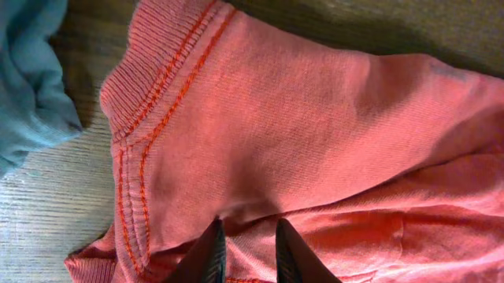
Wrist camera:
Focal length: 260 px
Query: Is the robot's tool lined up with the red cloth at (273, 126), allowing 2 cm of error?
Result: nope
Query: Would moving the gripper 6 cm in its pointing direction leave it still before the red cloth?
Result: nope
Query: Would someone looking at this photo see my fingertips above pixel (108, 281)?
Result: yep
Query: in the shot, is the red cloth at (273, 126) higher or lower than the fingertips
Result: higher
